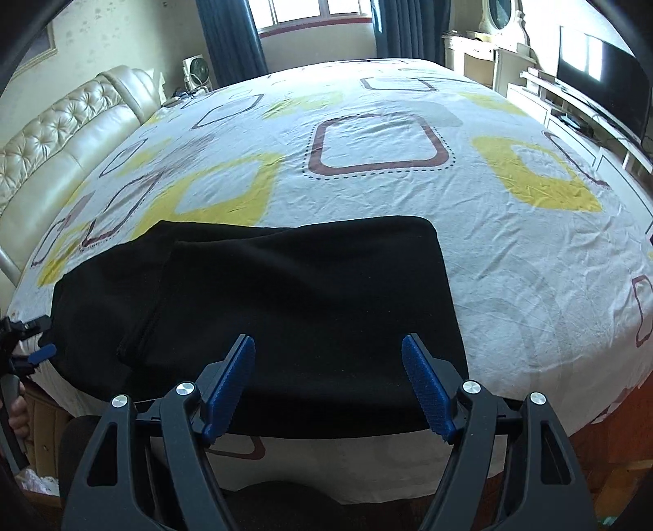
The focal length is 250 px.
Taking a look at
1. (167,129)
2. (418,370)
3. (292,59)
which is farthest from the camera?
(292,59)

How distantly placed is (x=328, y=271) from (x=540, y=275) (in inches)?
8.07

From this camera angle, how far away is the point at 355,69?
828 mm

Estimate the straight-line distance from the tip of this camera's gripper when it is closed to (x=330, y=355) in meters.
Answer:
0.018

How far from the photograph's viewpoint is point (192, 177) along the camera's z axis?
373mm

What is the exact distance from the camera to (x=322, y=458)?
0.445 feet

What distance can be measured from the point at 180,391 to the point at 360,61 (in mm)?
1546

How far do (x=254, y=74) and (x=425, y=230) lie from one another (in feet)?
10.018

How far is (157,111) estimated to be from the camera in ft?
3.668

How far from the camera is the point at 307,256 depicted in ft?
0.606

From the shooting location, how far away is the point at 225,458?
0.453 feet

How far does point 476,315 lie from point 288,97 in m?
0.753

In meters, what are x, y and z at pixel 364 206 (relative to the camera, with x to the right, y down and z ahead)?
(0.038, -0.071, 0.258)

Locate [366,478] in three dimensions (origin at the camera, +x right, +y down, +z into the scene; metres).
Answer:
(0.026, 0.140, 0.128)

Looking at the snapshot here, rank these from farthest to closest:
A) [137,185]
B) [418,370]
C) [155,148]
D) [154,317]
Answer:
1. [155,148]
2. [137,185]
3. [154,317]
4. [418,370]

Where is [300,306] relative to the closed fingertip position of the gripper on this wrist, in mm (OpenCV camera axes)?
(-20, -15, 36)

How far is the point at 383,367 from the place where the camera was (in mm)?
133

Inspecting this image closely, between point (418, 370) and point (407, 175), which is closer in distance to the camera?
point (418, 370)

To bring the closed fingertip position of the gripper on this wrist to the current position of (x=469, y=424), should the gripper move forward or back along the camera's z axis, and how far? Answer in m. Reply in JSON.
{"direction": "back", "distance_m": 0.076}

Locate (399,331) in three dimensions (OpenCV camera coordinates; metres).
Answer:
(0.042, 0.034, 0.143)

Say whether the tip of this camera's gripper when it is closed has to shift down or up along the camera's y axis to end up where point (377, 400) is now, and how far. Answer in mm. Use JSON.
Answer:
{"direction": "down", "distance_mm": 32}

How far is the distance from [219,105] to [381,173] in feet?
2.779

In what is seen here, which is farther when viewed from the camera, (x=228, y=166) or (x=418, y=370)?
(x=228, y=166)

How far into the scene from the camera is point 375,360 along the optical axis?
13.6cm

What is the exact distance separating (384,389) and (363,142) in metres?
0.351

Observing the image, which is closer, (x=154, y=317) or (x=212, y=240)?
(x=154, y=317)

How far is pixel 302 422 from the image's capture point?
0.420ft
